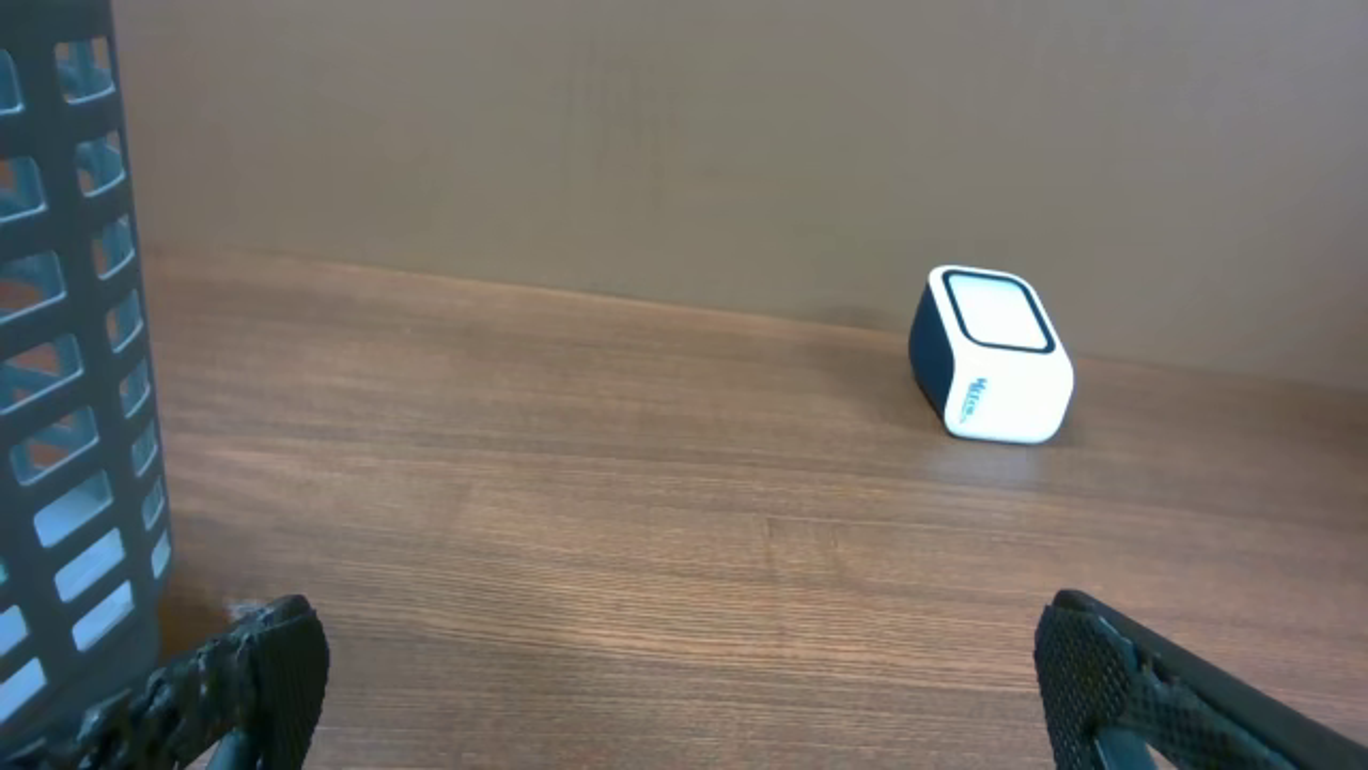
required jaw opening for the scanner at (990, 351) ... 11.7 cm
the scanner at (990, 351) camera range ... 47.4 cm
